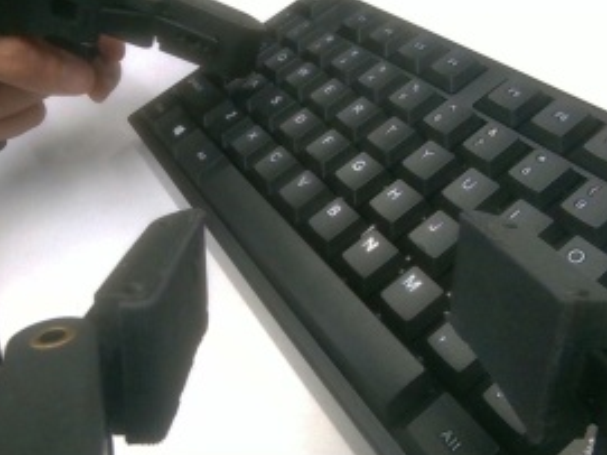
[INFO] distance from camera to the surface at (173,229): 8.7 centimeters
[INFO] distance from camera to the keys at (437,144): 16.8 centimeters
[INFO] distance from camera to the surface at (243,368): 16.3 centimeters
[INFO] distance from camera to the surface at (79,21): 16.9 centimeters
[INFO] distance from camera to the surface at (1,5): 16.2 centimeters
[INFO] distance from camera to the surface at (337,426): 14.6 centimeters
